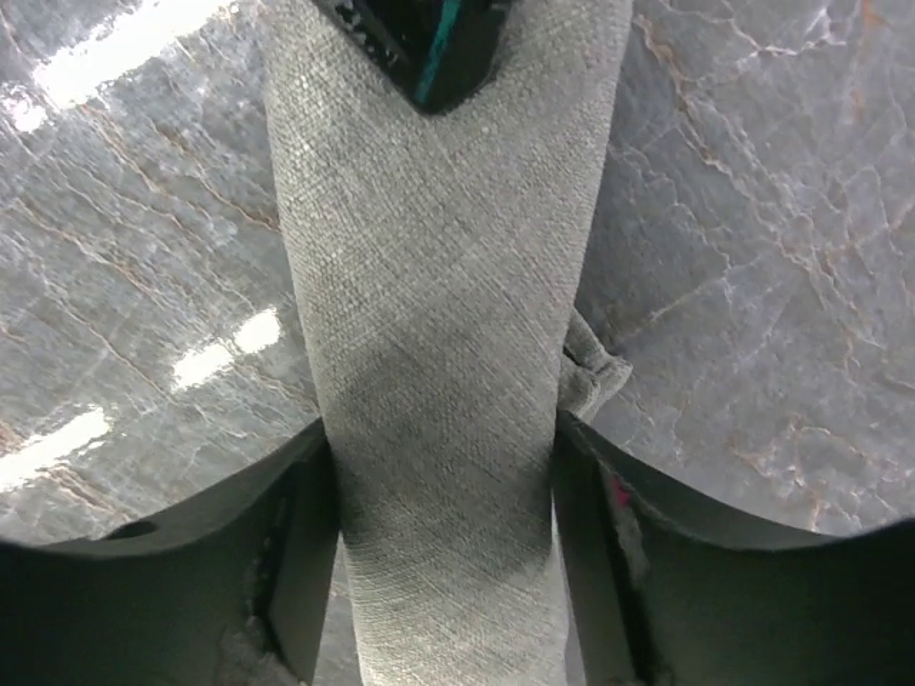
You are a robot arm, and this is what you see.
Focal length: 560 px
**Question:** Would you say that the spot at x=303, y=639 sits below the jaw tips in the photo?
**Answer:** yes

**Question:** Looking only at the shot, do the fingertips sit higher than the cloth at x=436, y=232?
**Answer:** no

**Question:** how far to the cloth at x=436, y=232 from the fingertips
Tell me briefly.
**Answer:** approx 6.5 centimetres

